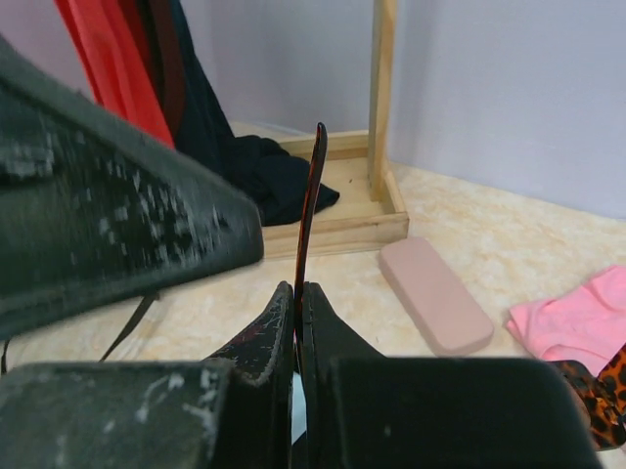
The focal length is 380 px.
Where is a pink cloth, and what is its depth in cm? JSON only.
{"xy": [579, 326], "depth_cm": 42.0}
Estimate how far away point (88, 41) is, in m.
0.285
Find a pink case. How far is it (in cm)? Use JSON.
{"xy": [453, 324], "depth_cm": 42.0}
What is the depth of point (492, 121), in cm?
56.3
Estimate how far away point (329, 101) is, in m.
0.684
